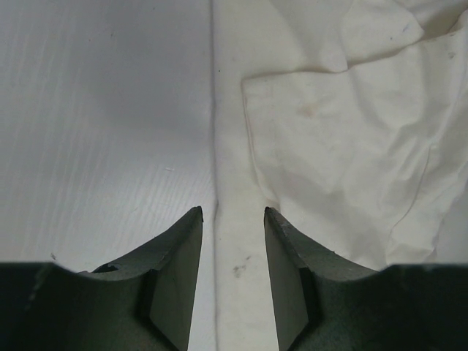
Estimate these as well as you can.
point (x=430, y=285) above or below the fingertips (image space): below
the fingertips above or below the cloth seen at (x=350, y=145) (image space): below
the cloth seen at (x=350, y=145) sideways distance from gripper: right: 91 mm
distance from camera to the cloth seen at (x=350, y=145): 223 mm
